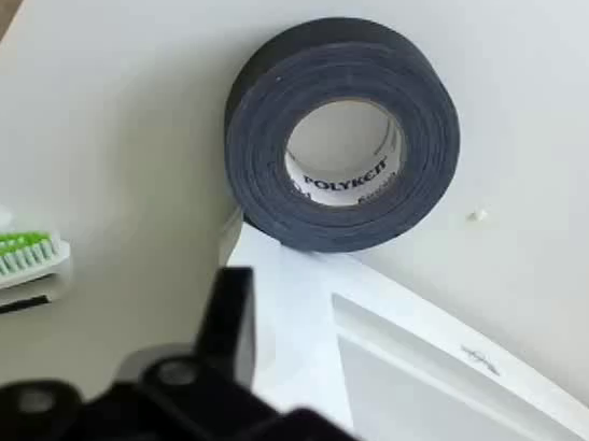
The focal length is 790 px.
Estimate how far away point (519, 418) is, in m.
0.611
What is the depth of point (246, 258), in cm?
50.1
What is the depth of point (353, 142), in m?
0.560
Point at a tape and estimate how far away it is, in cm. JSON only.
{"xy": [336, 60], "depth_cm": 47.7}
